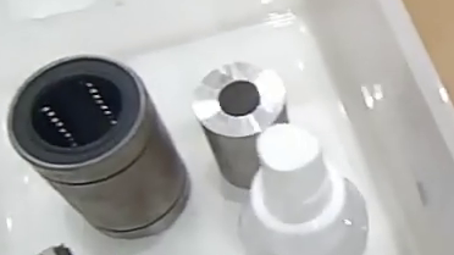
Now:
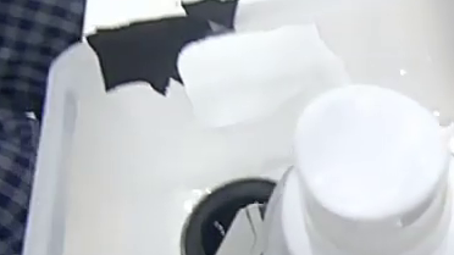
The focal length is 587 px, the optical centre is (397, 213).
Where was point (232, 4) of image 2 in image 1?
out of view
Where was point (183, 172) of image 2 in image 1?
out of view
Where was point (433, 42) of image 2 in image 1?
out of view
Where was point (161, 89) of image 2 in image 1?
out of view
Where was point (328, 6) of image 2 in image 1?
out of view
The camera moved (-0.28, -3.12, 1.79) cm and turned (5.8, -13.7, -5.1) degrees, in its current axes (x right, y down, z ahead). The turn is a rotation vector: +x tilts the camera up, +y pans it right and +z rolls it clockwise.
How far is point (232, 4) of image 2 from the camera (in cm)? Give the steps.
Same point in image 1: out of view, so can't triangulate
Depth by eye ≈ 24.3 cm
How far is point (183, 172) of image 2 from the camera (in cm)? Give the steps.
Same point in image 1: out of view, so can't triangulate
Depth by eye ≈ 32.0 cm
